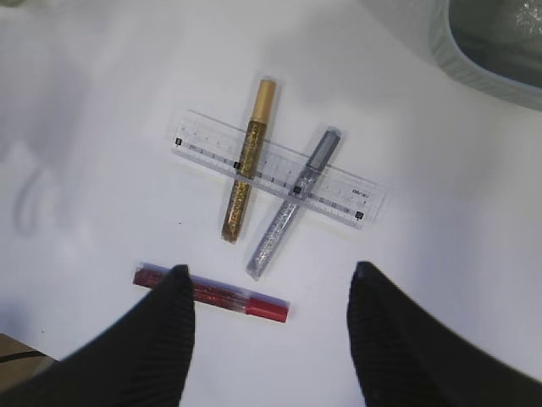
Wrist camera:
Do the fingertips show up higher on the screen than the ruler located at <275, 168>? no
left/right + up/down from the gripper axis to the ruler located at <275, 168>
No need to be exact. right 0.01 m and down 0.05 m
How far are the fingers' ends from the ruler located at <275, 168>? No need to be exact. 0.21 m
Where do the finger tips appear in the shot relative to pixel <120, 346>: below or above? above
